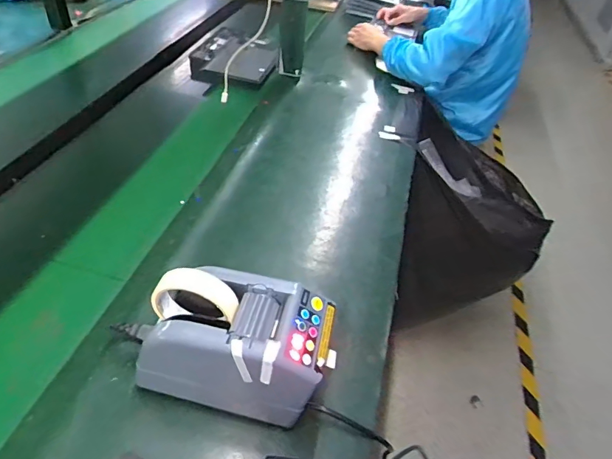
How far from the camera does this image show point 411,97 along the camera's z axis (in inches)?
47.91

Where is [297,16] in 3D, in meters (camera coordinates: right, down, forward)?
(-0.020, -0.527, 1.083)

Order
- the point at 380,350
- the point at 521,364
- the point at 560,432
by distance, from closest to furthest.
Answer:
the point at 380,350, the point at 560,432, the point at 521,364

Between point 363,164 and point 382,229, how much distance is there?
0.18 metres

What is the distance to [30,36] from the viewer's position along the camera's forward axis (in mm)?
1547

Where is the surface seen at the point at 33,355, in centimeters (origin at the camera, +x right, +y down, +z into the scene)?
(-34.8, 16.1, 55.9)

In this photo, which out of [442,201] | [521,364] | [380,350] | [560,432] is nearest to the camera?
[380,350]

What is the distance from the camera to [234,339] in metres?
0.45

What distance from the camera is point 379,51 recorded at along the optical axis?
1.39 m

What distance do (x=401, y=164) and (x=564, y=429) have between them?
38.33 inches

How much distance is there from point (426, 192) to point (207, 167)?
0.57m

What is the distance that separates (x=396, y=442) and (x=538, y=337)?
0.65 meters

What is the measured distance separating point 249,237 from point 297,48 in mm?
615

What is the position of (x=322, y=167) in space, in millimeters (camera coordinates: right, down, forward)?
(34, -126, 882)

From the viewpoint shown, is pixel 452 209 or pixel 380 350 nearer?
pixel 380 350

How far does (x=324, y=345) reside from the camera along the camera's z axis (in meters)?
0.47

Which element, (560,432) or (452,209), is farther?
(560,432)

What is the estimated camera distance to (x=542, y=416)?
1310 millimetres

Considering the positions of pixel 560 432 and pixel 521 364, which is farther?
pixel 521 364

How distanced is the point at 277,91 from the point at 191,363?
82.4 cm

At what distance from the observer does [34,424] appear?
48.6cm

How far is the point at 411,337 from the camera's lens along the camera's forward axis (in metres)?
1.38

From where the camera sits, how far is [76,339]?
0.58 m
